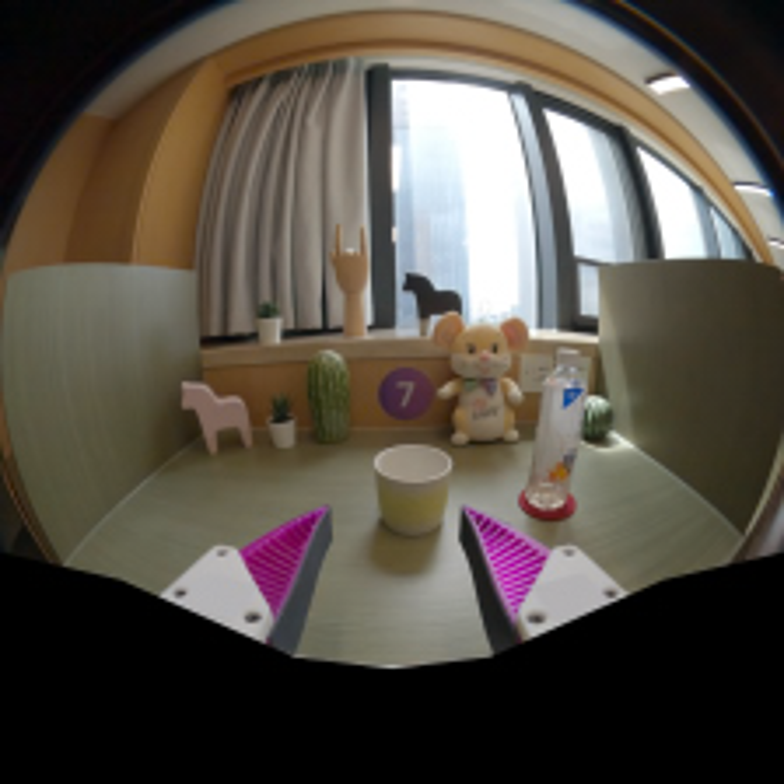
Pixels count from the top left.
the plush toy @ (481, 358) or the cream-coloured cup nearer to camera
The cream-coloured cup
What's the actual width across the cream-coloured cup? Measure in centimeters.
7.5 centimeters
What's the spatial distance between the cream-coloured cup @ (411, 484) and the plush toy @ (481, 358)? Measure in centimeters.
31.1 centimeters
